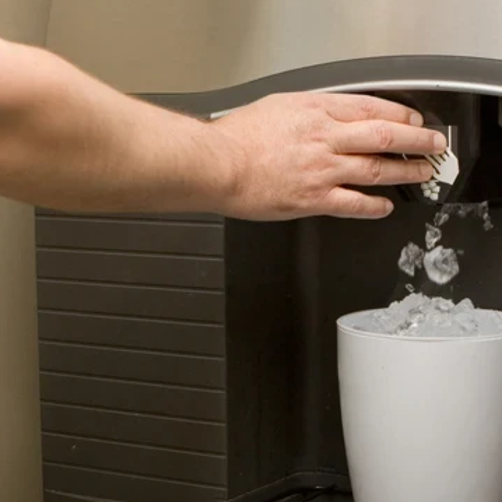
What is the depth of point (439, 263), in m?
0.99
